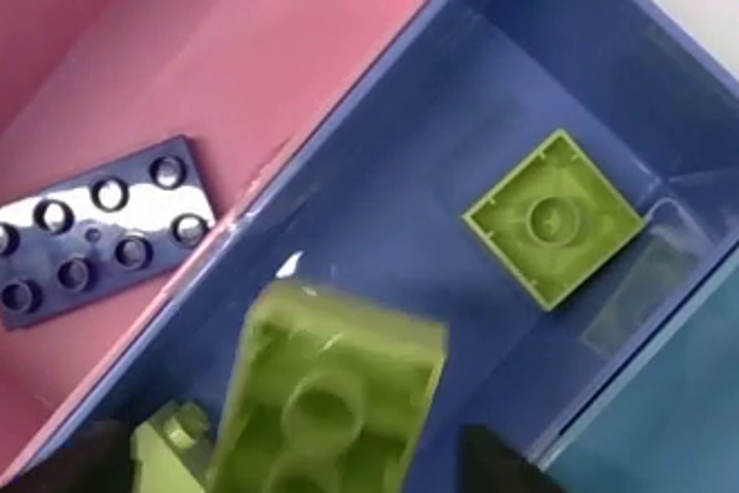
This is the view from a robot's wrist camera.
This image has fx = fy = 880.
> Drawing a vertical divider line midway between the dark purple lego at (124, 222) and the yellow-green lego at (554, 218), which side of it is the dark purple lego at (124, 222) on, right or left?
left
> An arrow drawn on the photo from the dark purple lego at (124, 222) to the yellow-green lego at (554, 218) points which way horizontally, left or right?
right
